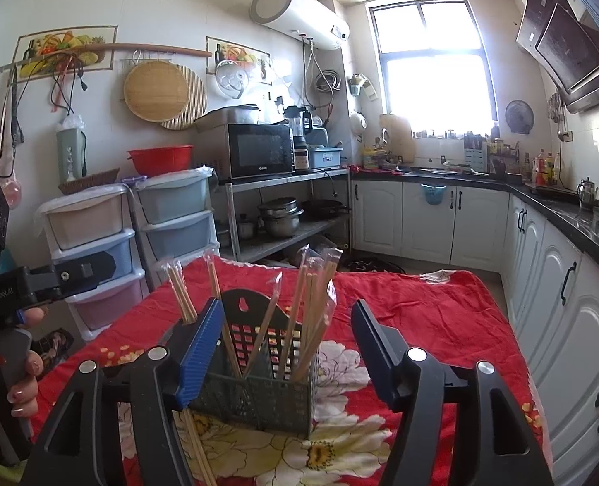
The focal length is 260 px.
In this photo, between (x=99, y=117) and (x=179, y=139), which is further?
(x=179, y=139)

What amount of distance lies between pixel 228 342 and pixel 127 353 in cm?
25.0

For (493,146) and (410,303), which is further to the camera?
(493,146)

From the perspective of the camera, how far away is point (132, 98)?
2.841 ft

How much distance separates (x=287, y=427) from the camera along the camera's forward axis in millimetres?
232

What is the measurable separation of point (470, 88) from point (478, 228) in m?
1.345

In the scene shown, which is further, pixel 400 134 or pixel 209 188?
pixel 400 134

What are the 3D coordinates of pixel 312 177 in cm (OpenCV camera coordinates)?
(8.4, -40.2, 151.5)

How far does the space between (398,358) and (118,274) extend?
982 mm

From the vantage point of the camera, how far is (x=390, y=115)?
2043 mm

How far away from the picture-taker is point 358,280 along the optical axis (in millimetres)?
582

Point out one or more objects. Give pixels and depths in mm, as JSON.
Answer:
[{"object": "holder", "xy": [256, 391], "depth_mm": 217}]

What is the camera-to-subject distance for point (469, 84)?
1.586m

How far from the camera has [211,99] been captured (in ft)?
4.158

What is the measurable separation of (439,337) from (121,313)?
1.003 meters

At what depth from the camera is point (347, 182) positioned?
1939 millimetres

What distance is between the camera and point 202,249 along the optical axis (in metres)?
1.039

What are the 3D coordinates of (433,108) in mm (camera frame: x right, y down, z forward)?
(1263, -1242, 1885)
